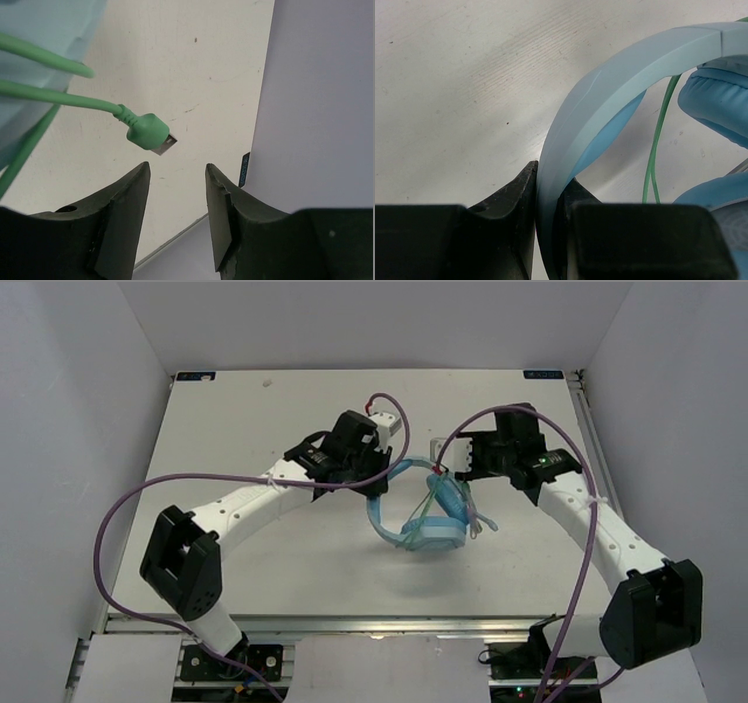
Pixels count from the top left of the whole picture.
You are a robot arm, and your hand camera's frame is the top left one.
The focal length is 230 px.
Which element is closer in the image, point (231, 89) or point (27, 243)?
point (27, 243)

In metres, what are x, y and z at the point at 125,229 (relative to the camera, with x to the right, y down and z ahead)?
(-0.026, 0.037, 0.096)

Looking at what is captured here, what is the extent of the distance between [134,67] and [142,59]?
1.5 centimetres

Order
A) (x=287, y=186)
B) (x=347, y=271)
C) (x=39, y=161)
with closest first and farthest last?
1. (x=347, y=271)
2. (x=39, y=161)
3. (x=287, y=186)

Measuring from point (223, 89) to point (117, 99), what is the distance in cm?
21.8

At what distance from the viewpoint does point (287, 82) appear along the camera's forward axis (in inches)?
19.07

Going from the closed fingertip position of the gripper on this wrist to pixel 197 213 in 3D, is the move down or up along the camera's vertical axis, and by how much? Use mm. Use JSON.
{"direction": "down", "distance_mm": 143}

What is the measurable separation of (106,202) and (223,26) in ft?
1.227

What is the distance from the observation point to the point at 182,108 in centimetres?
37.6

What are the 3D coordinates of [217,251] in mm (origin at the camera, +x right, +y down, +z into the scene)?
(14, 50, 106)

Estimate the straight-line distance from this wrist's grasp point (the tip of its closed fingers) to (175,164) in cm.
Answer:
26.3

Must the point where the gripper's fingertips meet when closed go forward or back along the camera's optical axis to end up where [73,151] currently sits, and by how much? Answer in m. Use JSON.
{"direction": "forward", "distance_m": 0.127}

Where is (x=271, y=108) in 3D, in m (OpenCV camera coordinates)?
(0.197, -0.082, 0.526)

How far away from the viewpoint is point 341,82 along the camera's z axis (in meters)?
0.413

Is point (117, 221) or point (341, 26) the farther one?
point (341, 26)

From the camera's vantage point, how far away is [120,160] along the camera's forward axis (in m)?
0.328

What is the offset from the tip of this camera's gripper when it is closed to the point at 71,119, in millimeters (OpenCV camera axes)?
(-127, -44, 112)

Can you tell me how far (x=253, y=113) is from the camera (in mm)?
540

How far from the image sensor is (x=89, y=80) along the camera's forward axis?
260mm

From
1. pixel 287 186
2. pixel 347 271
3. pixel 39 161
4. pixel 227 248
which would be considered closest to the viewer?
pixel 347 271

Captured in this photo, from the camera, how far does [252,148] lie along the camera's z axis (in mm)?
598

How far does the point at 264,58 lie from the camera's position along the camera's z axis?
0.489 m

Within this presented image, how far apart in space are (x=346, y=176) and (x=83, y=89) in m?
0.497

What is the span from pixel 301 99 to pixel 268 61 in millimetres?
109

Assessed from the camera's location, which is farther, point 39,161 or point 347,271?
point 39,161

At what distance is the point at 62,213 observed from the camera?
6.9 cm

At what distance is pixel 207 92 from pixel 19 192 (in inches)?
12.12
